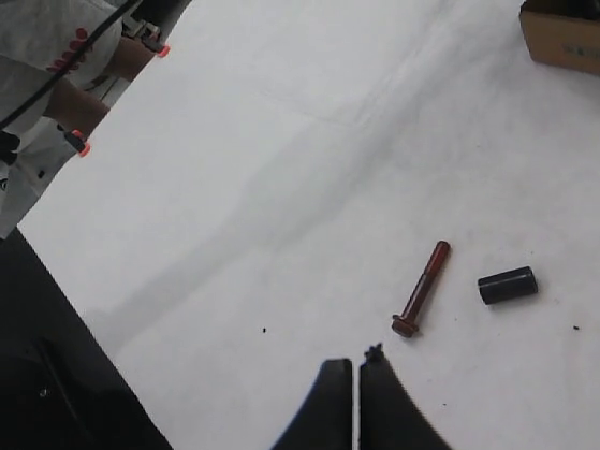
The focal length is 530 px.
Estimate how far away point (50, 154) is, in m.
2.38
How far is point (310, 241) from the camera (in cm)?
45.9
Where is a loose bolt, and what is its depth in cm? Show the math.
Location: (421, 288)
Edges: (400, 335), (439, 241)
Span in pixels = √((439 − 400)² + (335 − 241)²) = 102 px
True span ≈ 7.5 cm
Distance from the camera = focal length × true span / span in pixels = 530 × 7.5 / 102 = 39.0 cm
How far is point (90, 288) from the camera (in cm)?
59.0
